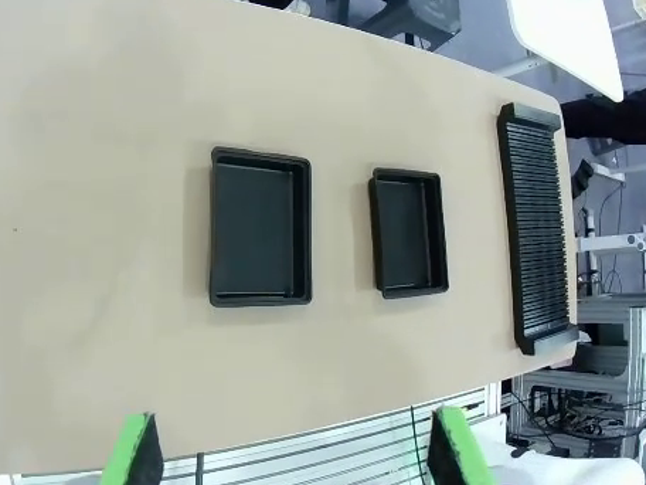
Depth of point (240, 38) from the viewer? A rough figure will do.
65 cm

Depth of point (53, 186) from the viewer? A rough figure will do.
51 cm

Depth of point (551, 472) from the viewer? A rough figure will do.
83 cm

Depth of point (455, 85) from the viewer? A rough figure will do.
88 cm

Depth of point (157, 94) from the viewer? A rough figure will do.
58 cm

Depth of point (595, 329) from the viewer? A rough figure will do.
226 cm

